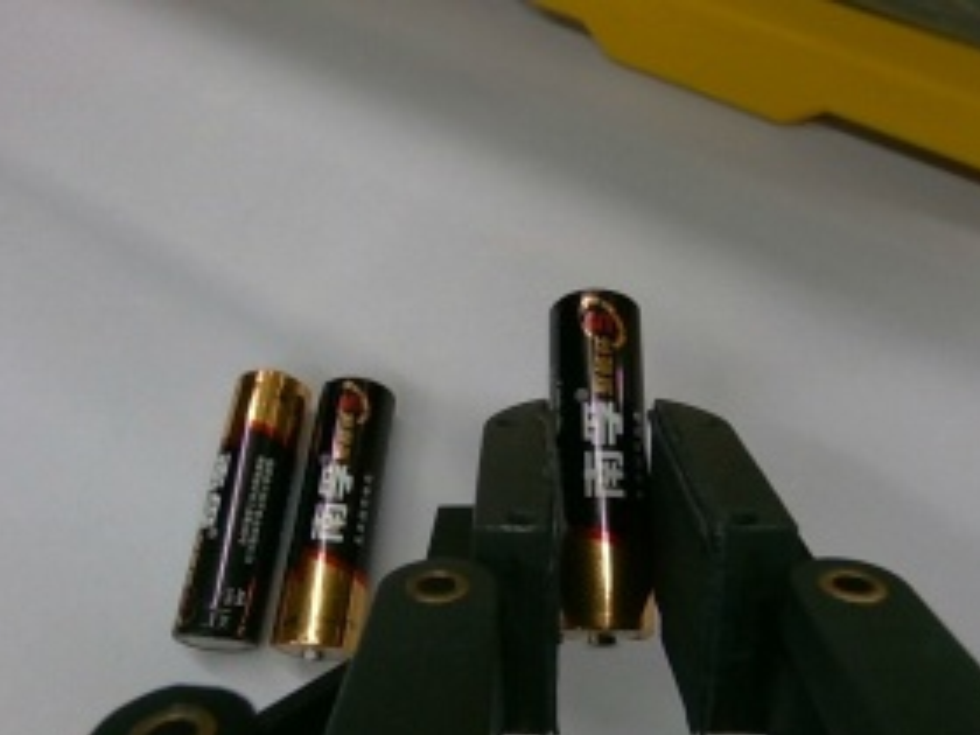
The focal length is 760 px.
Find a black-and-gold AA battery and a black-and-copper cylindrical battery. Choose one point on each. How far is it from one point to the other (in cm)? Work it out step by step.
Black-and-gold AA battery: at (222, 603), depth ≈ 12.3 cm
Black-and-copper cylindrical battery: at (323, 579), depth ≈ 12.4 cm
Offset in the image plane ≈ 1.7 cm
Depth offset = 12.4 - 12.3 = 0.1 cm
Straight-line distance = √(offset in the image plane² + depth offset²) = √(1.7² + 0.1²) = 1.7 cm
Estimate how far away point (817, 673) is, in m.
0.06
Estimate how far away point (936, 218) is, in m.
0.17
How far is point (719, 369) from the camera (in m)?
0.15
